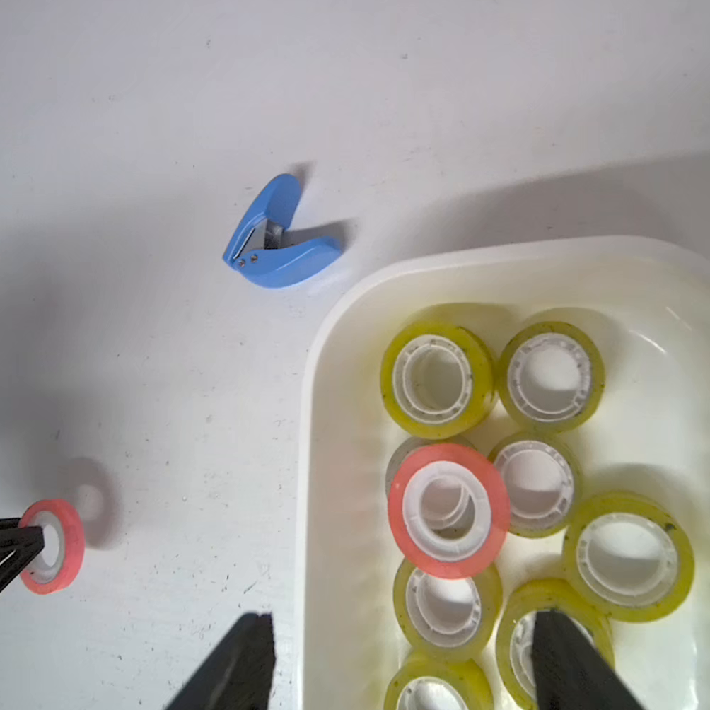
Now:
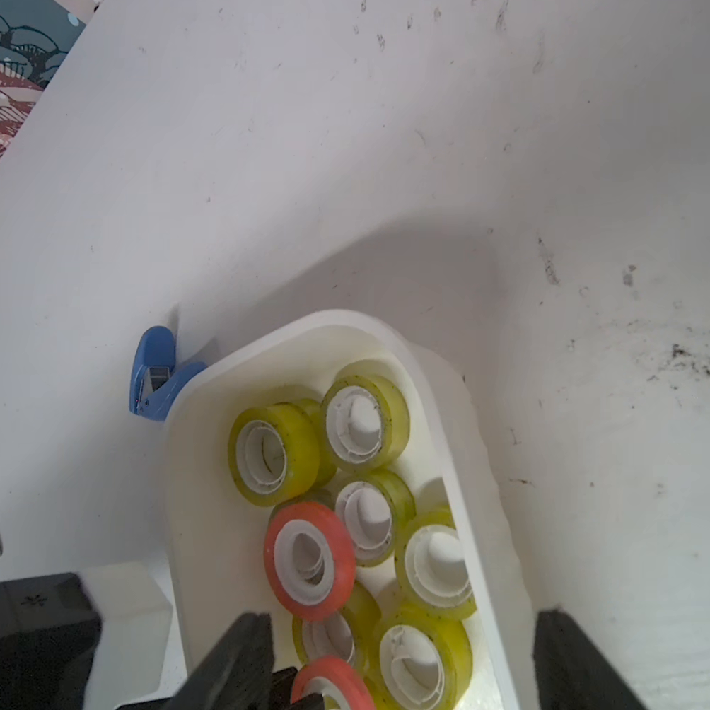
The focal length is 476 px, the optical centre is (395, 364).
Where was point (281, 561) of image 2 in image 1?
[410, 502]
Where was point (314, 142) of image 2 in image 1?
[581, 52]
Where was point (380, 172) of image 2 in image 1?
[659, 125]
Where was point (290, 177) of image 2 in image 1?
[532, 78]
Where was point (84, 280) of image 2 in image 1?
[184, 76]
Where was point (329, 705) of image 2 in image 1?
[428, 677]
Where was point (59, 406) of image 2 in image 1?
[98, 211]
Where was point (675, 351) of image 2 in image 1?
out of view
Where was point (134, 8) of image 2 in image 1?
out of view
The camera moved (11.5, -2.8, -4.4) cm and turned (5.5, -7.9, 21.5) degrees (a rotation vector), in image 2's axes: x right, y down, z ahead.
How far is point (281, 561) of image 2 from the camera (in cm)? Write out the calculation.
Same point in image 1: (410, 502)
Lens distortion: small, but non-square pixels can throw off triangulation
Depth by eye ≈ 24.7 cm
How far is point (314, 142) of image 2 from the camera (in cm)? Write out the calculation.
Same point in image 1: (581, 52)
Lens distortion: small, but non-square pixels can throw off triangulation
Depth by eye ≈ 27.8 cm
